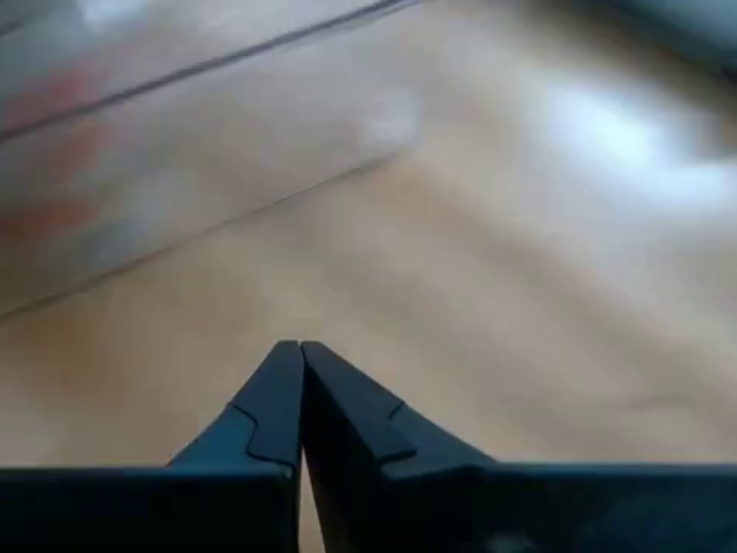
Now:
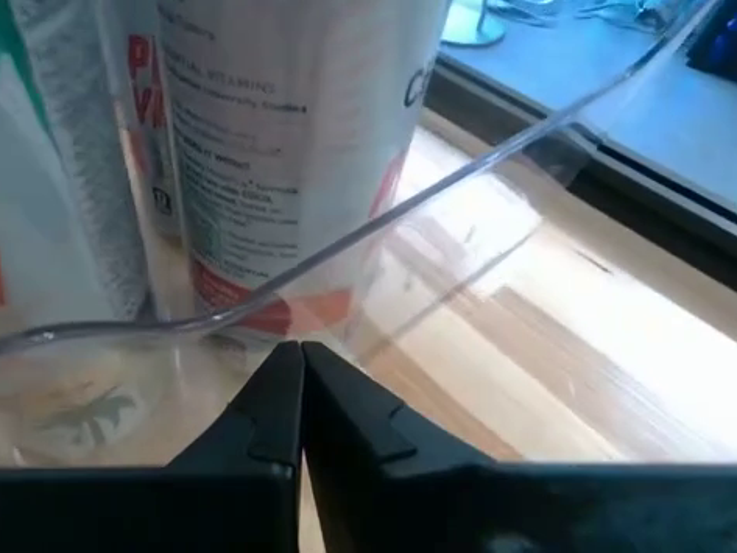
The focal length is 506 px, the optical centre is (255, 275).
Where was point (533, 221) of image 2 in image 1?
out of view
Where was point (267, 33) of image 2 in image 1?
out of view
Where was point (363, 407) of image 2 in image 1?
on the gripper
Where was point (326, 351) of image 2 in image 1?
on the gripper
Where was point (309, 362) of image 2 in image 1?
on the gripper
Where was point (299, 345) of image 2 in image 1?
on the gripper
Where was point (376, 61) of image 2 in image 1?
out of view
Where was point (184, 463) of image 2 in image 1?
on the gripper
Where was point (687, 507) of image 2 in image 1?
on the gripper
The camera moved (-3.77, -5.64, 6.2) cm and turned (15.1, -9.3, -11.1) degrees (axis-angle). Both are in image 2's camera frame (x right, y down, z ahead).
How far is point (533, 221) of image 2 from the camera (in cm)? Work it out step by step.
Same point in image 1: out of view, so can't triangulate
Estimated depth ≈ 22.7 cm
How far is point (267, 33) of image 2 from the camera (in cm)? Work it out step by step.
Same point in image 1: out of view, so can't triangulate
Estimated depth ≈ 8.1 cm
